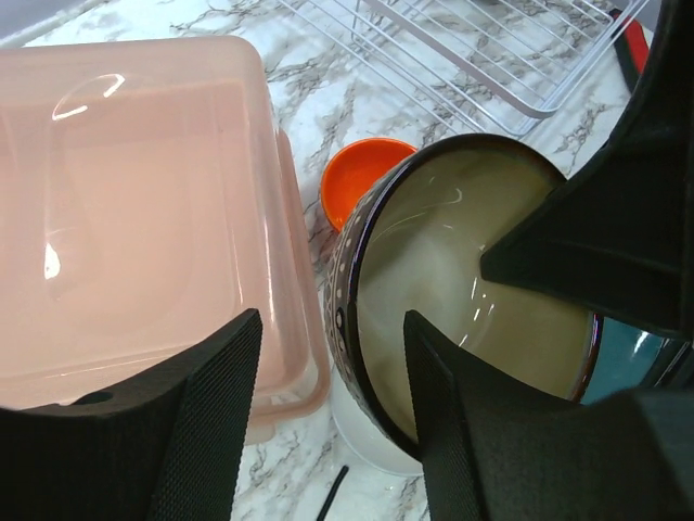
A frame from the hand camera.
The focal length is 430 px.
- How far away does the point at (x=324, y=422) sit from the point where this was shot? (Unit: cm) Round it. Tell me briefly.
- The estimated depth of the point at (x=324, y=422) from the camera is 36 centimeters.
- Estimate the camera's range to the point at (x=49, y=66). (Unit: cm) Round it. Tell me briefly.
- The z-distance from the camera to the point at (x=49, y=66) is 21 centimeters.
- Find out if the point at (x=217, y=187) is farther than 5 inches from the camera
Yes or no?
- yes
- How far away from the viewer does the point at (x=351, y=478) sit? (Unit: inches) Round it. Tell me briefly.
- In this image, the depth of the point at (x=351, y=478) is roughly 14 inches.
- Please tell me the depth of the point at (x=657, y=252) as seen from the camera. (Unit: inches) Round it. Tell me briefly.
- Measured from the camera, the point at (x=657, y=252) is 5 inches away.
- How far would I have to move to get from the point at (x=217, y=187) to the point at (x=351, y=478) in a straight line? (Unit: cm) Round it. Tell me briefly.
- The distance of the point at (x=217, y=187) from the point at (x=351, y=478) is about 27 centimeters.
